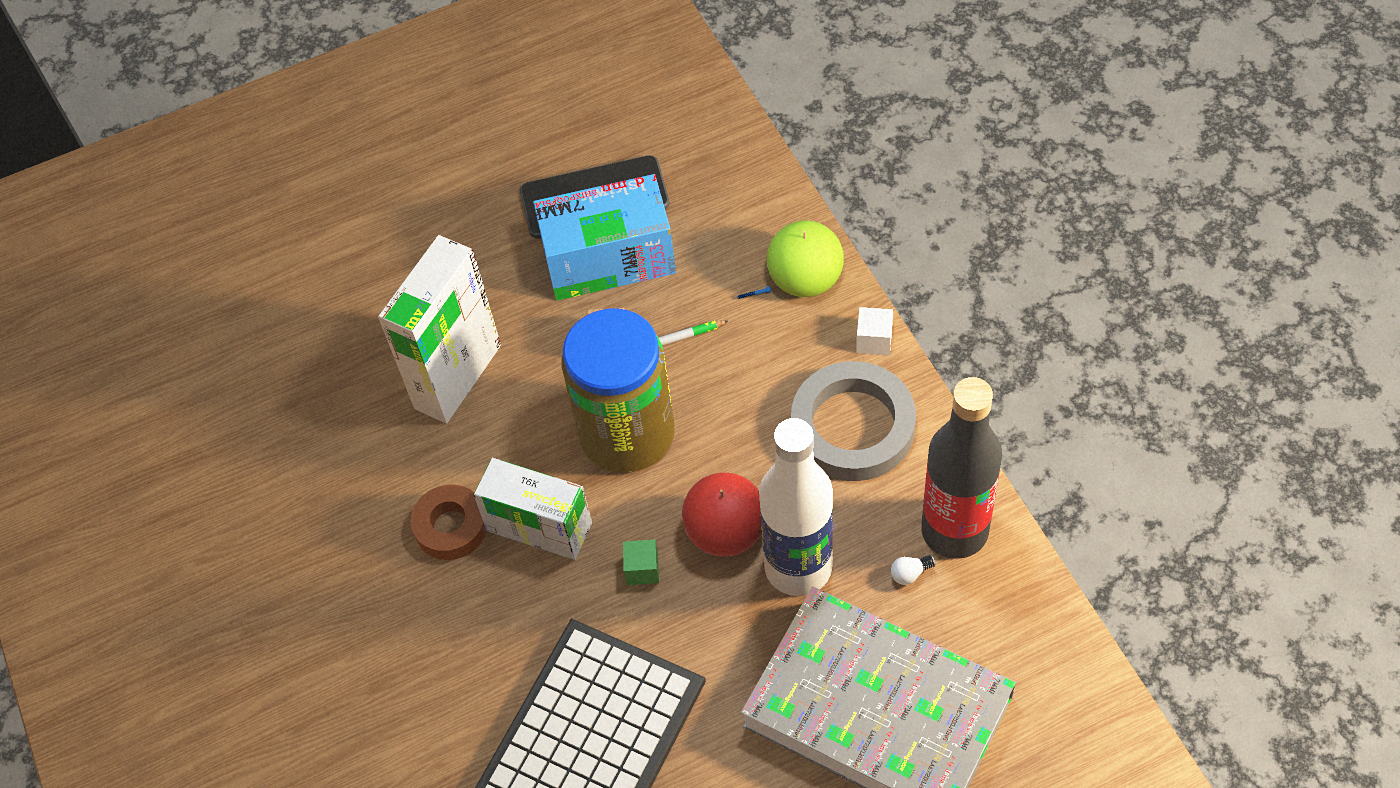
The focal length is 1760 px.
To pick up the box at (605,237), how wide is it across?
Just about 0.12 m.
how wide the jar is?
Probably around 0.09 m.
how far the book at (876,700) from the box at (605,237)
About 0.51 m apart.
